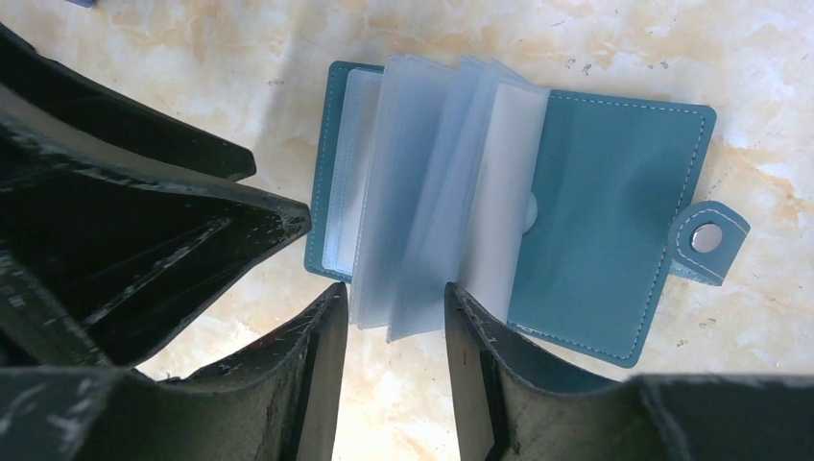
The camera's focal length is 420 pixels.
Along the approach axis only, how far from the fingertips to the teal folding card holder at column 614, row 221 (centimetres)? 2.4
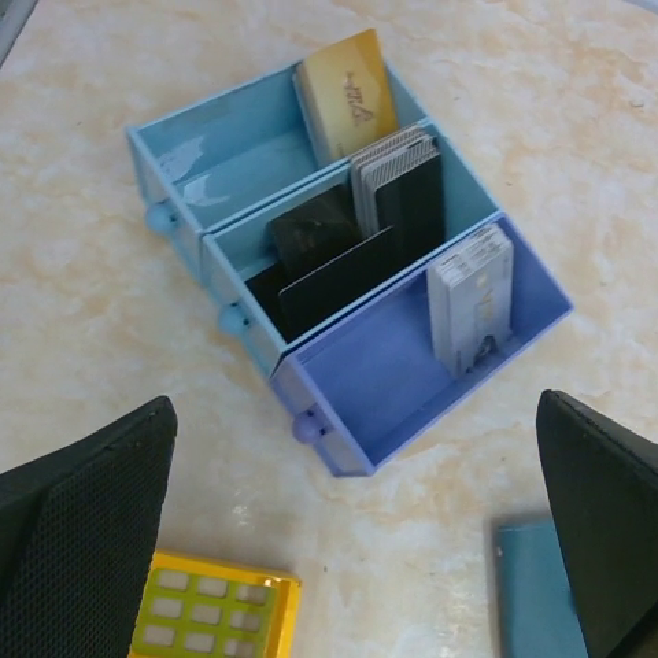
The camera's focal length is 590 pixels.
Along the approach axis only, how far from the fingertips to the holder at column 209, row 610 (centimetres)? 0.9
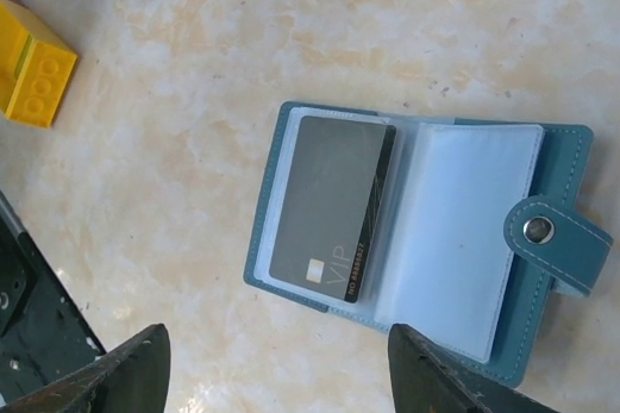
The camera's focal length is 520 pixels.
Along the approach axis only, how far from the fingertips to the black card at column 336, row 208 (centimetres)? 10.3
